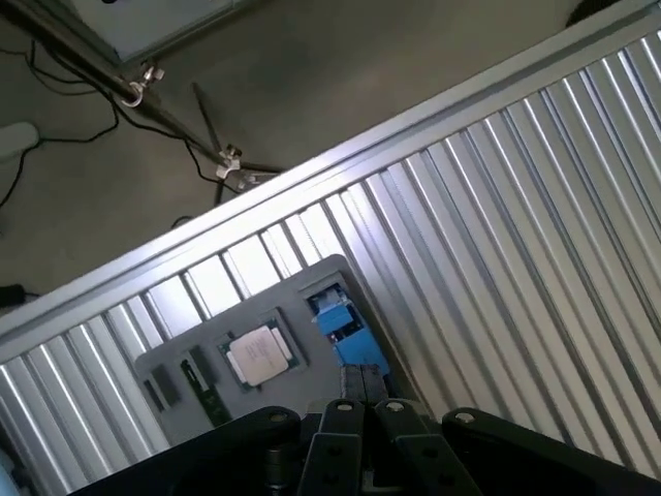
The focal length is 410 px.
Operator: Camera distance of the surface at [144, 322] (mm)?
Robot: Approximately 357 millimetres
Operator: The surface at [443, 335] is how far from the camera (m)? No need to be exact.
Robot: Approximately 0.36 metres
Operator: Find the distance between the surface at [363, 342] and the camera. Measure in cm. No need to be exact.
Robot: Approximately 20 centimetres
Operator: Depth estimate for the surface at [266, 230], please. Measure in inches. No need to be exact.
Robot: Approximately 14 inches
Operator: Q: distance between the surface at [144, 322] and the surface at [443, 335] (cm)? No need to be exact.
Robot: Approximately 26 centimetres
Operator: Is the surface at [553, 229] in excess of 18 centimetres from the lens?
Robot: Yes
